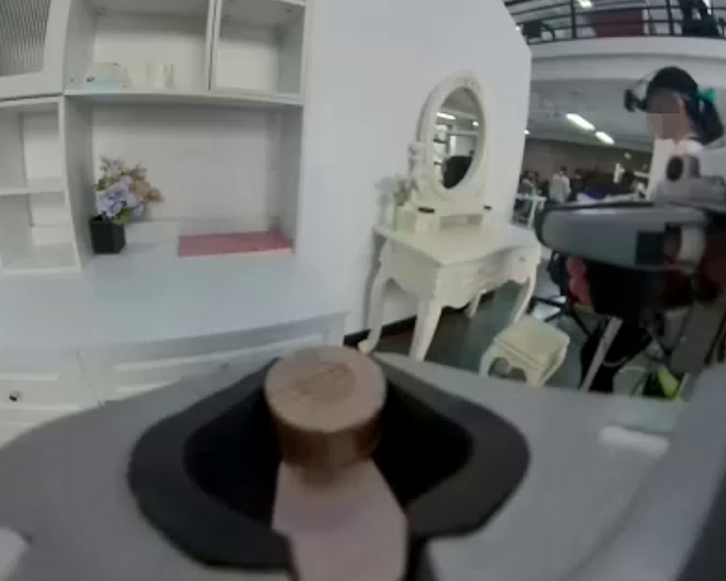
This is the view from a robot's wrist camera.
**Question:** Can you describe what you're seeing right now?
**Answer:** A round wooden-looking object is close to the camera at my gripper, with white shelves and a cabinet on the left, a white dressing table and stool further back, and a person wearing headgear on the right.

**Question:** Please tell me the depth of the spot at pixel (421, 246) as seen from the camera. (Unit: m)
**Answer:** About 1.29 m

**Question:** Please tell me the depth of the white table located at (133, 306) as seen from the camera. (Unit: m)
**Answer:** About 0.58 m

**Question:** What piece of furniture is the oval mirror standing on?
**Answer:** The white dressing table

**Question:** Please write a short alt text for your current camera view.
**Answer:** Wrist camera view of a gripper in front of white furniture in a large indoor space.

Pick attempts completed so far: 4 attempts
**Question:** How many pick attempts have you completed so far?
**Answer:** I have completed 4 attempts so far.

